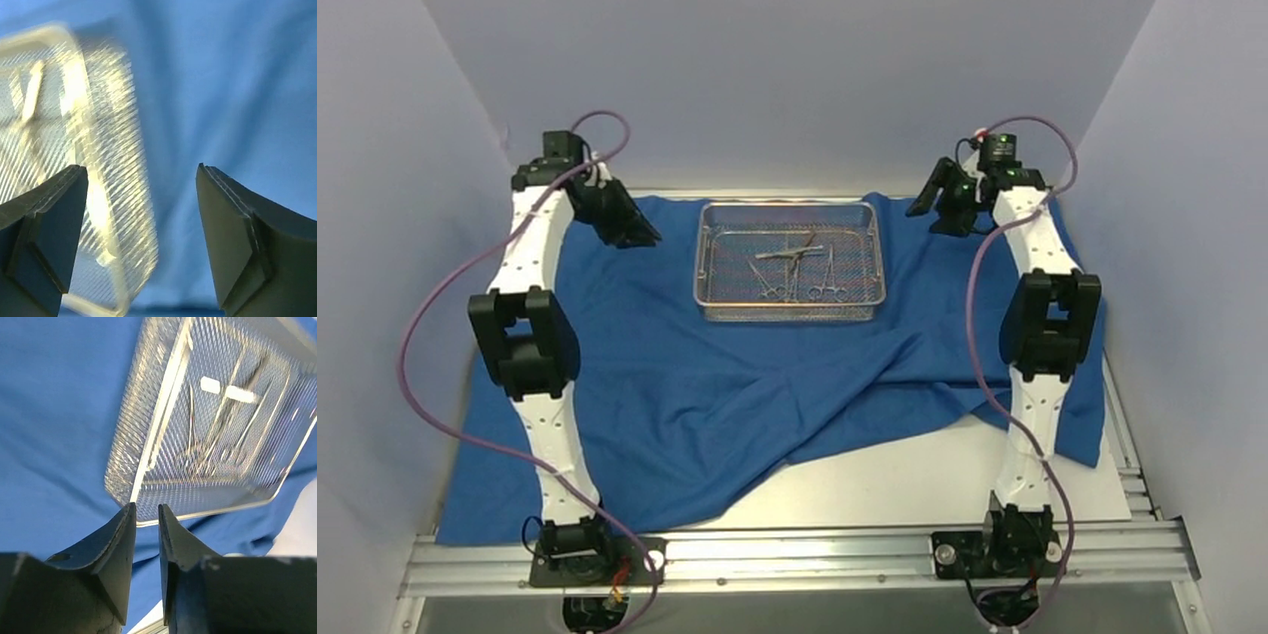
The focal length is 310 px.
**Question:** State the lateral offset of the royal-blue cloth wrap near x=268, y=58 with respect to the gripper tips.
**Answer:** Close to 3.5 inches to the right.

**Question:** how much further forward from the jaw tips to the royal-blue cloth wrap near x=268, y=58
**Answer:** 3.4 inches ahead.

